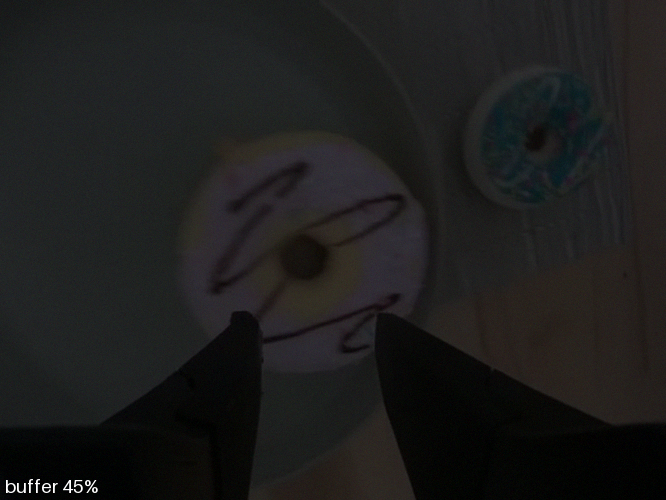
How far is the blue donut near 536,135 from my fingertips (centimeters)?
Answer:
approx. 11.0 cm
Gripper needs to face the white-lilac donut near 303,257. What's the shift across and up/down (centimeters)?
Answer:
left: 0.2 cm, up: 0.4 cm
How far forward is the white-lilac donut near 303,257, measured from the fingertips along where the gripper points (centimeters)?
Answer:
approx. 3.9 cm
